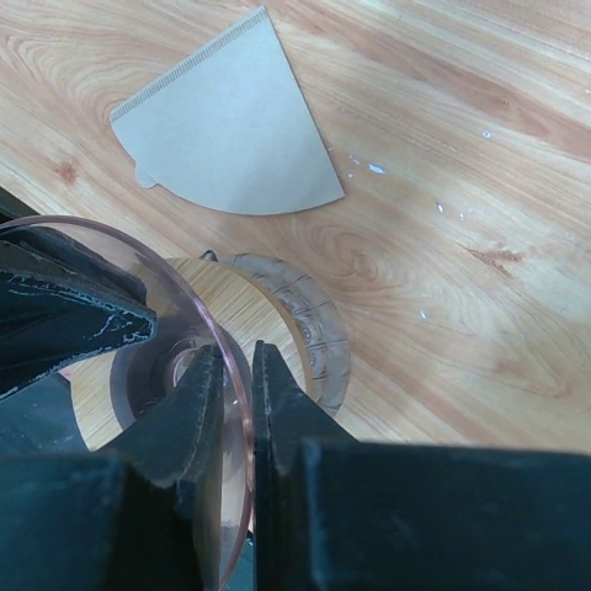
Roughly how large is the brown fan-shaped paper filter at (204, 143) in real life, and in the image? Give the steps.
Real size: about 11.0 cm
Edges: (135, 174), (305, 100)
Size in pixels = sqrt((305 - 135)^2 + (174 - 100)^2) = 185 px
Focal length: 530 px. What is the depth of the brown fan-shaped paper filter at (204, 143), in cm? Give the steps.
Depth = focal length * real size / size in pixels = 530 * 11.0 / 185 = 31.5 cm
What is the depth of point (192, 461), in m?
0.070
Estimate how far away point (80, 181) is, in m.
0.341
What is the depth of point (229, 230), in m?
0.305
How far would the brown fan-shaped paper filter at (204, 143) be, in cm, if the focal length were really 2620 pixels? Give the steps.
Depth = focal length * real size / size in pixels = 2620 * 11.0 / 185 = 155.8 cm
